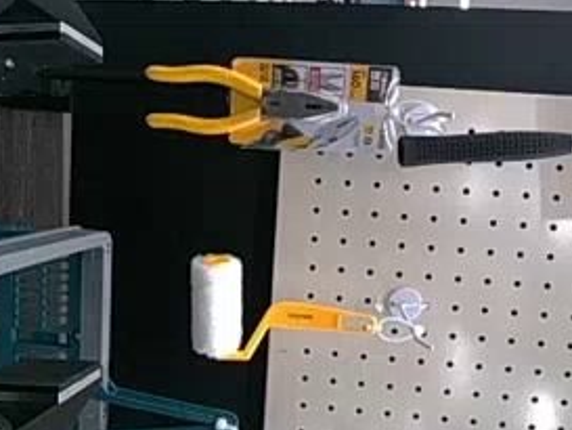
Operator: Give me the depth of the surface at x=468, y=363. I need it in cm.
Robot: Around 44.4 cm
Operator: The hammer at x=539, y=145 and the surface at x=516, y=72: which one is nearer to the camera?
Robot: The hammer at x=539, y=145
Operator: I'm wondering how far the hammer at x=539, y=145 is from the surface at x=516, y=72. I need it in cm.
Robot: Around 14.2 cm
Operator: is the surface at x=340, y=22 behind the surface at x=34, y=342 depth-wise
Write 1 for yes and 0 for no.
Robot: 1
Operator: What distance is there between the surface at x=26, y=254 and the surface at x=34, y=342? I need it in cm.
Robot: Around 14.4 cm
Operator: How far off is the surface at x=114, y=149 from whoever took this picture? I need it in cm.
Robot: Around 51.2 cm
